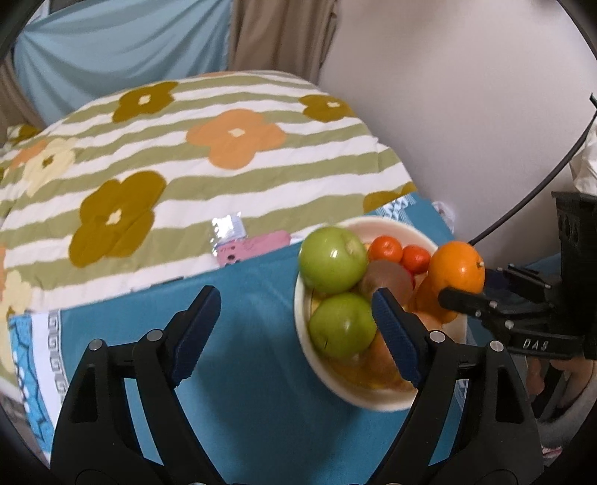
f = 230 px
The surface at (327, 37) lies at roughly 0.898 m from the camera.
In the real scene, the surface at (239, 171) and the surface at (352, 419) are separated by 0.541 m, point to point.
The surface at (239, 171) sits 0.546 m from the camera.
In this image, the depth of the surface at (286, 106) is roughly 0.749 m.
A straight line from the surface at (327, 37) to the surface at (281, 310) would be 1.300 m long.
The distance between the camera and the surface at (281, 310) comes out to 0.203 m.
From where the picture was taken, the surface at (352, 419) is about 0.150 m away.
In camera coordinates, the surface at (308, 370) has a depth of 0.173 m.
